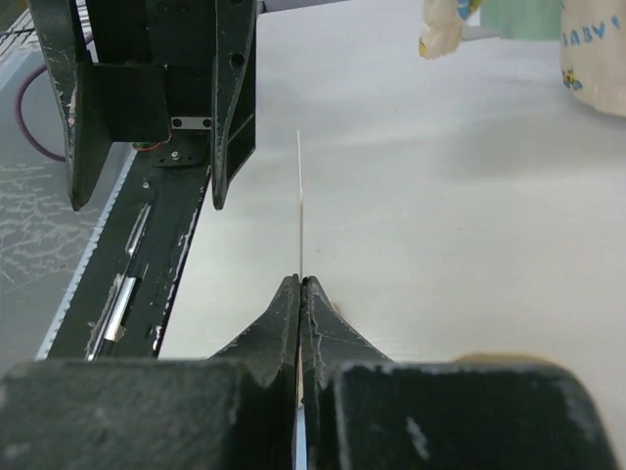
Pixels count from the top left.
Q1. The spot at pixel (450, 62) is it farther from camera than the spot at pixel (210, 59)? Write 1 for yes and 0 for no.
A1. 1

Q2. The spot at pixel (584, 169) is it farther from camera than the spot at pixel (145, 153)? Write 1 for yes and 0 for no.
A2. 0

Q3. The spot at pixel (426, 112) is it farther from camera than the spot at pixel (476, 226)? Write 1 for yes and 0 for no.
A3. 1

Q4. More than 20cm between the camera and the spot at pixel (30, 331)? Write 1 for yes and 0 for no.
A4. 1

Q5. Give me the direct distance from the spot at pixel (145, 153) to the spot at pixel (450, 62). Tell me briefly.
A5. 42.2cm

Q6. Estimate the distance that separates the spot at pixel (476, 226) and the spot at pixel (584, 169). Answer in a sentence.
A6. It's about 12.7cm.

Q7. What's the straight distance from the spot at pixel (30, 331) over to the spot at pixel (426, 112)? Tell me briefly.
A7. Roughly 50.3cm.

